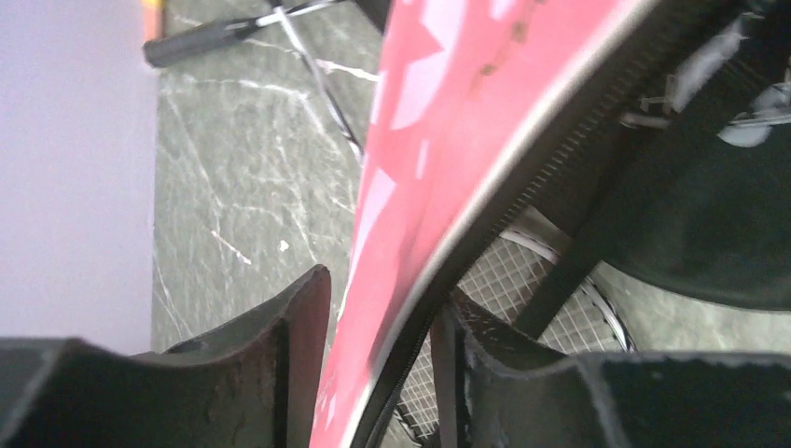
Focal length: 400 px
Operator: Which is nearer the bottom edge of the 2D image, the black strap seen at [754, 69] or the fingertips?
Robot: the fingertips
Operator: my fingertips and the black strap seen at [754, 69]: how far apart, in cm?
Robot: 19.0
